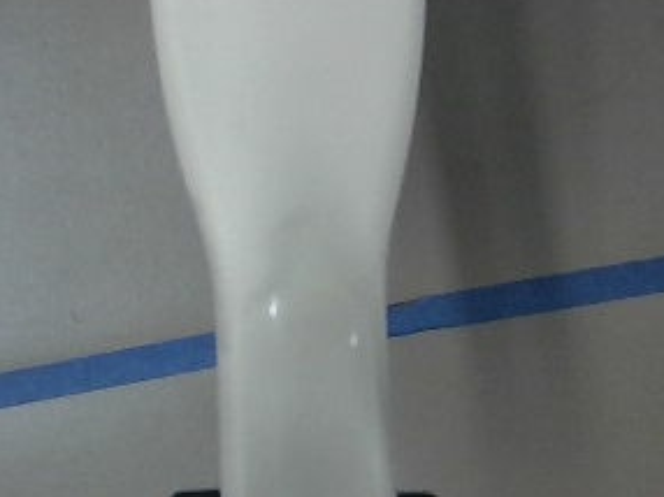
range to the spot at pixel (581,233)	28.4 cm
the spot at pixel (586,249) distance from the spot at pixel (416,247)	4.4 cm
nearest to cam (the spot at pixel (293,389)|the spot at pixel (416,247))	the spot at pixel (293,389)
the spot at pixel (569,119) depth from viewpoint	27.5 cm
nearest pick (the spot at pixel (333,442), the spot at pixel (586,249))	the spot at pixel (333,442)
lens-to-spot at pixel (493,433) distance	29.8 cm
